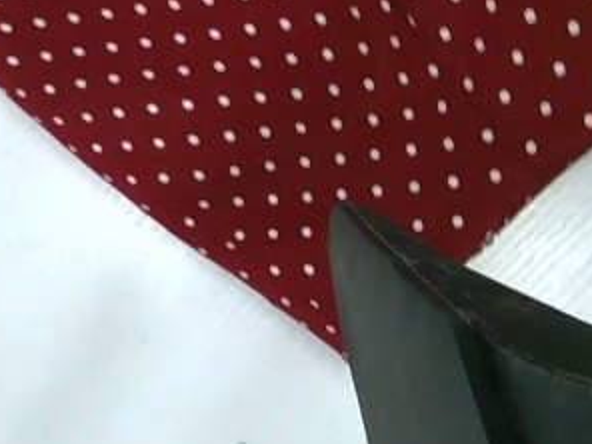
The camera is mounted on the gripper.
Pixel x=477, y=13: less than 430mm from camera? True or false?
Answer:
true
how far pixel x=509, y=17 from pixel x=227, y=325
Answer:
148mm
depth check: pixel x=227, y=325 vs pixel x=509, y=17, which is farther
Answer:
pixel x=227, y=325
